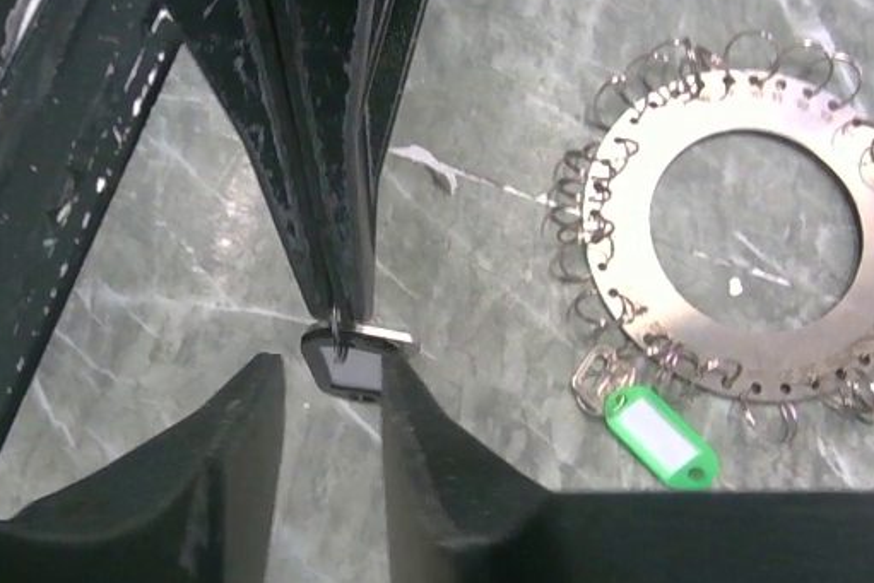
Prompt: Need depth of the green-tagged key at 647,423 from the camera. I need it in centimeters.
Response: ~28 centimetres

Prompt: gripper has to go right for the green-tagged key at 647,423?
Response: yes

